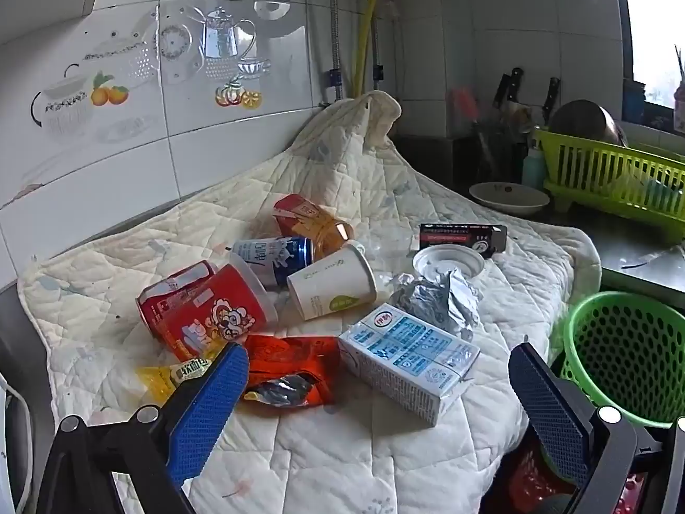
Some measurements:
width across the white paper cup at 339,281 ... 61 mm
the quilted cream cloth at 348,499 camera range ... 176 mm
farther object (the white paper cup at 339,281 | the red snack cup at 232,305) ... the white paper cup
the white paper cup at 339,281 estimated length ... 89 mm
